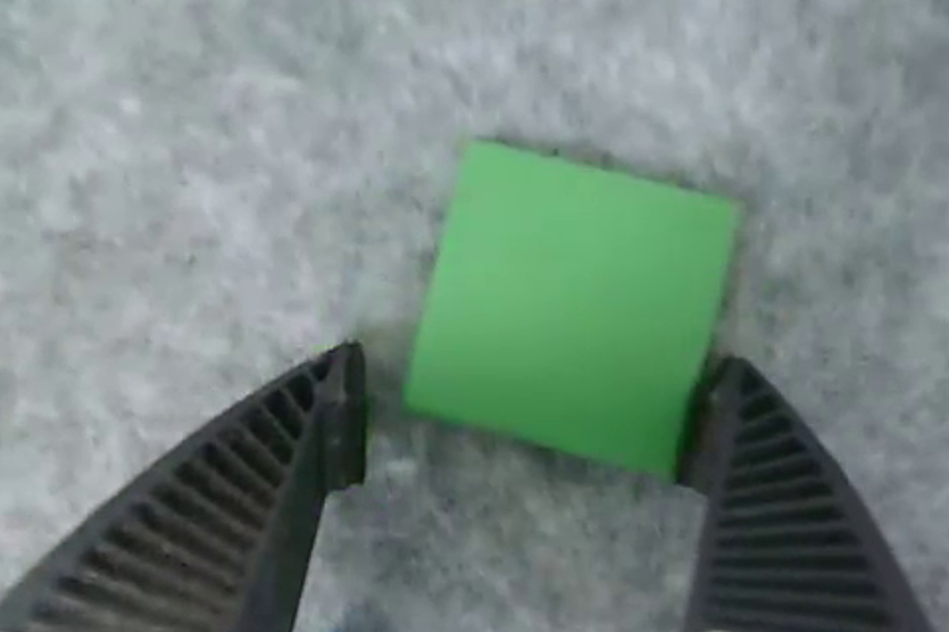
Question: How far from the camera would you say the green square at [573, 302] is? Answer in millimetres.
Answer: Approximately 107 millimetres

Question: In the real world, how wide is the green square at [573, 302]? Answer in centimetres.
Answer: Approximately 3.4 centimetres

